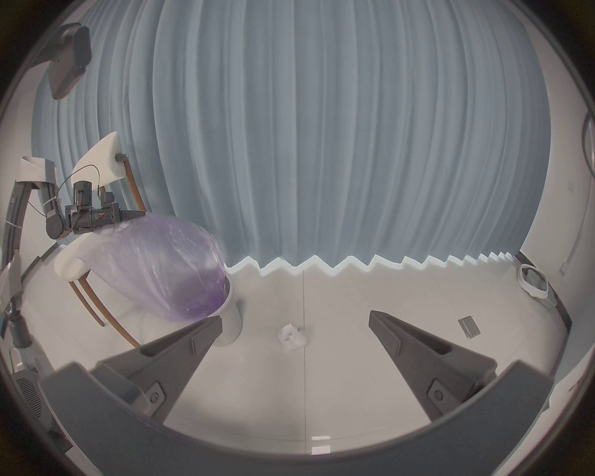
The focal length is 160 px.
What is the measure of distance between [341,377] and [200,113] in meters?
1.081

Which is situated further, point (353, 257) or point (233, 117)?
point (353, 257)

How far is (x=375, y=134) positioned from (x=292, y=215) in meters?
0.487

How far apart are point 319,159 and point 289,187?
0.176 metres

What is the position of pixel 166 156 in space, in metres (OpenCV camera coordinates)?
(-0.566, -0.362, 0.528)

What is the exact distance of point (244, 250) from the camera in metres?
0.896

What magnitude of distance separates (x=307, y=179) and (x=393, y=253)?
2.089 ft

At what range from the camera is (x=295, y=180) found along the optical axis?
60.2cm

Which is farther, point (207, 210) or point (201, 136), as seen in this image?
point (207, 210)

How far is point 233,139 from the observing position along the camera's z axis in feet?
1.887

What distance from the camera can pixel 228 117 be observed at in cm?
53.8

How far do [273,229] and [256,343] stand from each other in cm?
52.3

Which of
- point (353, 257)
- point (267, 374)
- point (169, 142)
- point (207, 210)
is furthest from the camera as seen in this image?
point (353, 257)

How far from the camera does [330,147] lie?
57.8cm

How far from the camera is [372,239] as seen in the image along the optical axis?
76.6 centimetres

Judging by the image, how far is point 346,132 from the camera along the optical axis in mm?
500

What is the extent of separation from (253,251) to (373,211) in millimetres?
666

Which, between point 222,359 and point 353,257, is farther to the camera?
point 353,257

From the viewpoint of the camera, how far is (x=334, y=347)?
0.515 m

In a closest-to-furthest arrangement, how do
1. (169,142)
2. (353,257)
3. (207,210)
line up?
1. (169,142)
2. (207,210)
3. (353,257)

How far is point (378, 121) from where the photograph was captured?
19.51 inches

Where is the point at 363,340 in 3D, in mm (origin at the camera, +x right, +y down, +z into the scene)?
(257, 387, 526)

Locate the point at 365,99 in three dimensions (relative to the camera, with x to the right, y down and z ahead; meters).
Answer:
(0.256, -0.521, 0.440)
